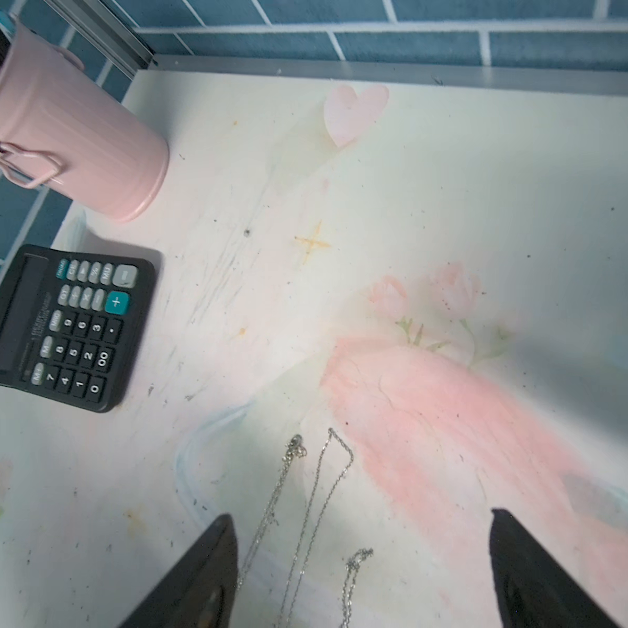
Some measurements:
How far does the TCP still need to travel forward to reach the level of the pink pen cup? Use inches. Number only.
8.6

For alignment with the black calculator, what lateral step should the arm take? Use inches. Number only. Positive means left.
9.5

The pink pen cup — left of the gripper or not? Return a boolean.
True

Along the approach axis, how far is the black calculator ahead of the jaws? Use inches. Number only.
8.2

